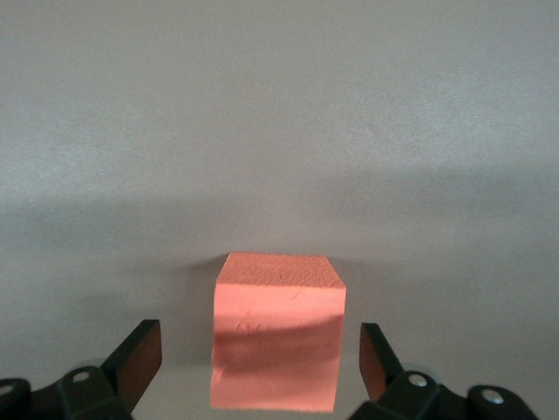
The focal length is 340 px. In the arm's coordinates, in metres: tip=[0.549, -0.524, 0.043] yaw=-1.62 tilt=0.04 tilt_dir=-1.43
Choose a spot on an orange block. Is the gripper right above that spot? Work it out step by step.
Orange block: at (278, 304)
Where the gripper would land: (261, 341)
Offset right in the picture ≈ 0.009 m
Offset up in the picture ≈ 0.022 m
Picture right, in the arm's axes = (cos(yaw), sin(yaw)) = (cos(-1.62), sin(-1.62)) = (-0.049, -0.999)
Picture up, in the arm's axes = (-sin(yaw), cos(yaw)) = (0.999, -0.049)
Move = offset right × picture right + offset up × picture up = 0.009 × (-0.049, -0.999) + 0.022 × (0.999, -0.049) = (0.022, -0.010) m
Target = tip + move = (0.549, -0.524) + (0.022, -0.010) = (0.571, -0.534) m
Distance to move = √(0.022² + (-0.010)²) = 0.024 m
Lined up (within 0.02 m)? 0.024 ≥ 0.02, so no
